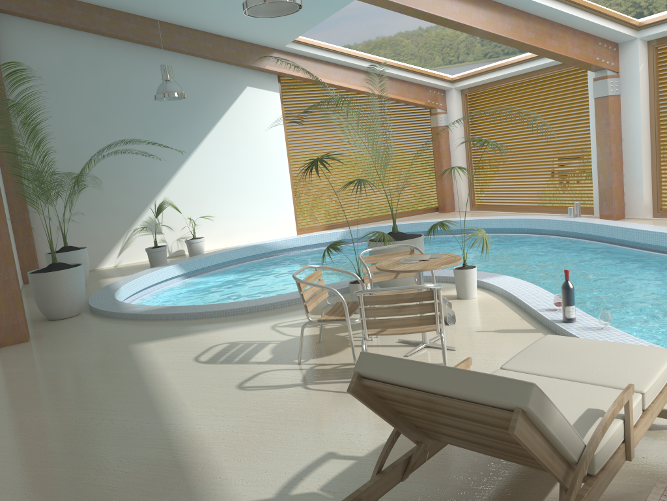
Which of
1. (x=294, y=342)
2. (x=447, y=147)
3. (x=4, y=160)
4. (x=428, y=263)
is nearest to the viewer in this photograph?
(x=428, y=263)

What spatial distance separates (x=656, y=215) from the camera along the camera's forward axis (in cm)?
1014

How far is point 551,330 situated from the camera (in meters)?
4.84

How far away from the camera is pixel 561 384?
107 inches

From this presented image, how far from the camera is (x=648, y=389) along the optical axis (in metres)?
2.60

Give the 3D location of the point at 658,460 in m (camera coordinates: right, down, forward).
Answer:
(1.57, 1.01, 2.78)

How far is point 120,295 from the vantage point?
8.73m

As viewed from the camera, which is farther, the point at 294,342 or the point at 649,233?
the point at 649,233

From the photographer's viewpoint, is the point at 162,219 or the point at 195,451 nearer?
the point at 195,451

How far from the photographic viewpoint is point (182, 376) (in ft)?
15.6

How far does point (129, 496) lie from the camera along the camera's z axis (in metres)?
3.01

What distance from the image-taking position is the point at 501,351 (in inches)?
177

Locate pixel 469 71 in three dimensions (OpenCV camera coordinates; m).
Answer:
(3.20, -4.19, 13.55)

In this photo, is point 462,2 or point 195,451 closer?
point 195,451

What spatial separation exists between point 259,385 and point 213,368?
662 mm

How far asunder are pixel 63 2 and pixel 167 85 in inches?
132

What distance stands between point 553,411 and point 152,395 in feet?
11.0

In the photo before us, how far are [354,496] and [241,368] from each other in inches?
107

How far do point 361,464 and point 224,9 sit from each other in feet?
31.0

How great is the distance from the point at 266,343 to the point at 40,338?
2949 millimetres

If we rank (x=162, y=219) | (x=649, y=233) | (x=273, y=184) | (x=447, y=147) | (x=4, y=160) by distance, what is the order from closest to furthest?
(x=649, y=233) < (x=4, y=160) < (x=162, y=219) < (x=273, y=184) < (x=447, y=147)

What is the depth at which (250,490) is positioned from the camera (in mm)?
2925

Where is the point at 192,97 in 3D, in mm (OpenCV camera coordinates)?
(-2974, -3221, 12180)
